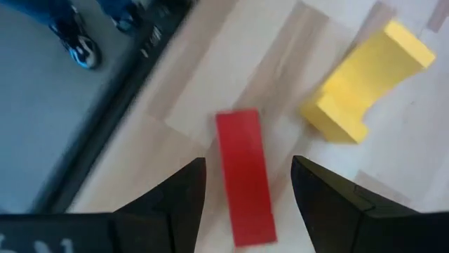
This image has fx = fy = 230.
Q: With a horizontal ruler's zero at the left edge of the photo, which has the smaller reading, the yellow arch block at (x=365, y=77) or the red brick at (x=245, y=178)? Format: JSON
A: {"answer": "the red brick"}
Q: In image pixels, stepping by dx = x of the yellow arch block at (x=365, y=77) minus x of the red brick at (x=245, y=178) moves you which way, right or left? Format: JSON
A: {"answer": "right"}
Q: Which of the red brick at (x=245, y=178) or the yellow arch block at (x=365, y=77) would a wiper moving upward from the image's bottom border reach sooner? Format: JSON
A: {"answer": "the red brick"}
